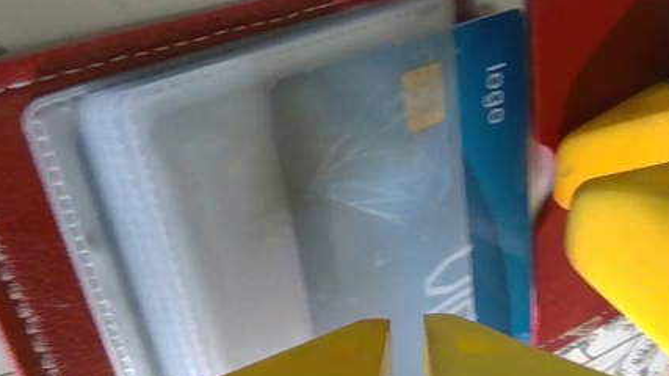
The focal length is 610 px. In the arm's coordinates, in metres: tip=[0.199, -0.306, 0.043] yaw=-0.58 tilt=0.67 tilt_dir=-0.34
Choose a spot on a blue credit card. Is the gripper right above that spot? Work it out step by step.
Blue credit card: at (491, 44)
Spot straight below the gripper: (352, 301)
Error right in the picture ~ 0.033 m
Error up in the picture ~ 0.041 m
Picture right, in the arm's axes = (cos(yaw), sin(yaw)) = (cos(-0.58), sin(-0.58)) = (0.836, -0.548)
Picture up, in the arm's axes = (-sin(yaw), cos(yaw)) = (0.548, 0.836)
Move = error right * picture right + error up * picture up = 0.033 * (0.836, -0.548) + 0.041 * (0.548, 0.836) = (0.050, 0.016) m
Goal = tip + move = (0.199, -0.306) + (0.050, 0.016) = (0.249, -0.290) m
Length of the move = sqrt(0.050**2 + 0.016**2) = 0.052 m
Lined up (within 0.02 m)? 0.052 >= 0.02, so no
